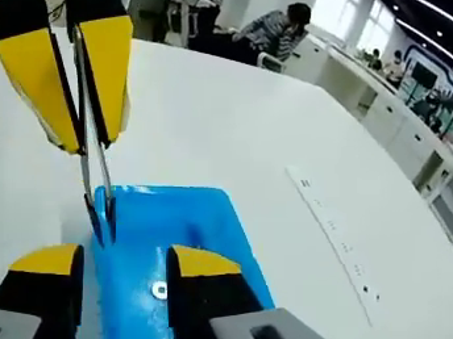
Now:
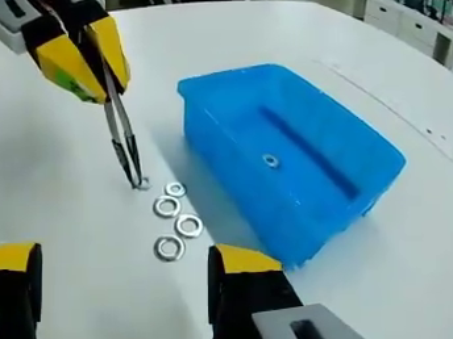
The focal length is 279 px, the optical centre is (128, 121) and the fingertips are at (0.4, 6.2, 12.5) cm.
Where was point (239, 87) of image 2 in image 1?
[171, 201]
